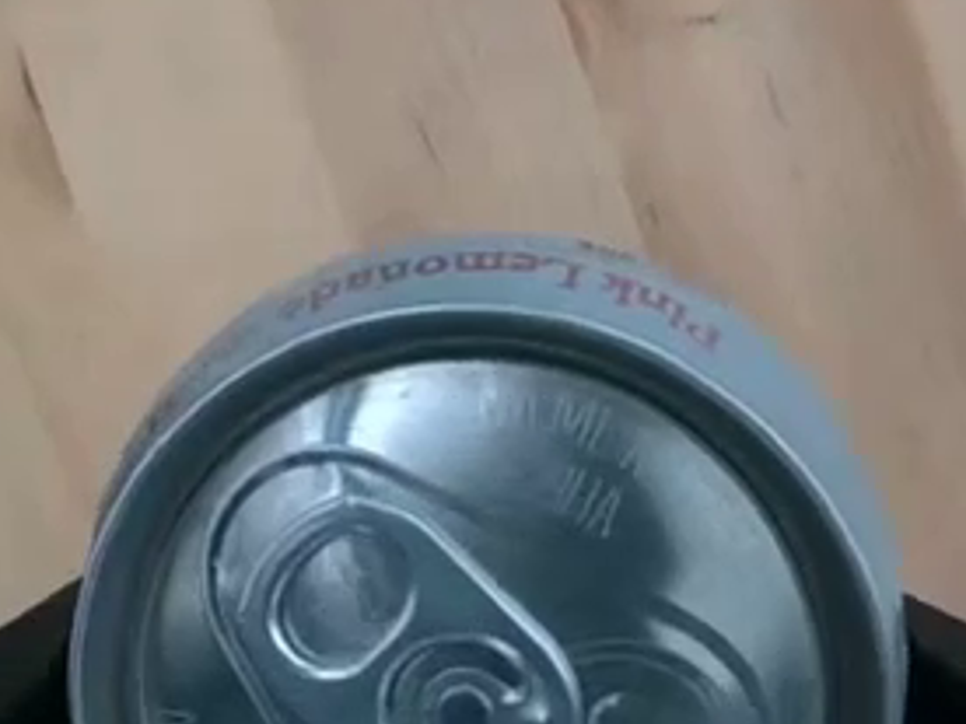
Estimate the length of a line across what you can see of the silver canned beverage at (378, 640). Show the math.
Physical size ≈ 5.7 cm
Endpoints: (78, 640), (901, 640)
Apparent size = 901 - 78 = 823 px
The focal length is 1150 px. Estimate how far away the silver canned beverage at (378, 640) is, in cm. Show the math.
Depth = focal length * physical size / apparent size = 1150 * 5.7 / 823 = 8.0 cm
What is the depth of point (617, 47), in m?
0.182
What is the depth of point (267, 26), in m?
0.194
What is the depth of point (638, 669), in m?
0.078
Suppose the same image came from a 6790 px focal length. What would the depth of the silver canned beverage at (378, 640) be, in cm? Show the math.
Depth = focal length * physical size / apparent size = 6790 * 5.7 / 823 = 47.0 cm
